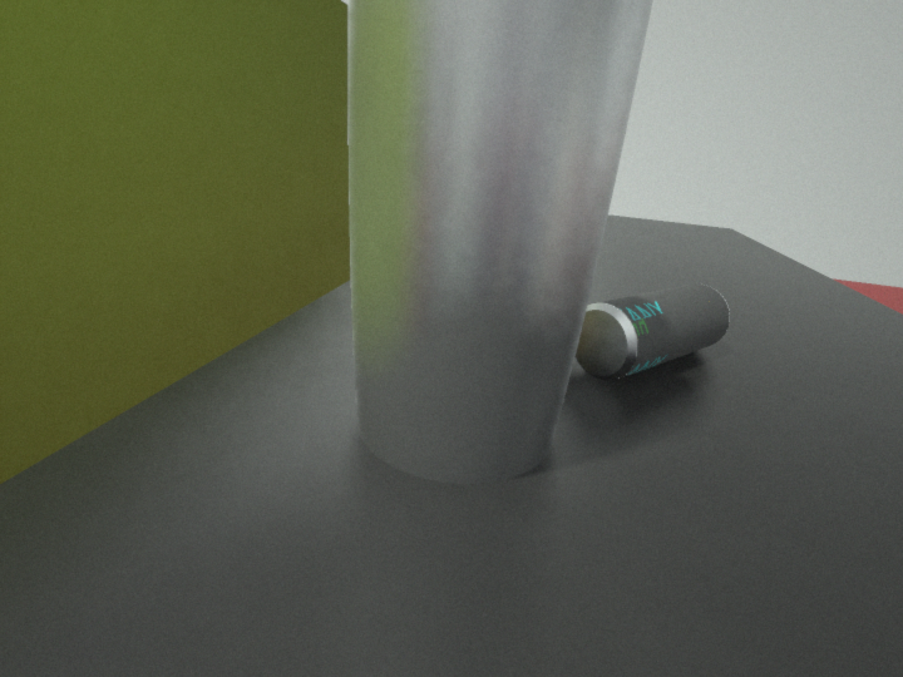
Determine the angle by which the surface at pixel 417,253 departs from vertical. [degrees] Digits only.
1

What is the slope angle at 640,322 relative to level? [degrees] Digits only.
44

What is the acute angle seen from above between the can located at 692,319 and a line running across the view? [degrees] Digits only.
37

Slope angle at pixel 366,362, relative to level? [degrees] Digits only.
87

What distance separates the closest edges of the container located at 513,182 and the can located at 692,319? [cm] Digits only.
6

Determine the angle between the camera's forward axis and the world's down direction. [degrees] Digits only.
68

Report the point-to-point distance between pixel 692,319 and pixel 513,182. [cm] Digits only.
24

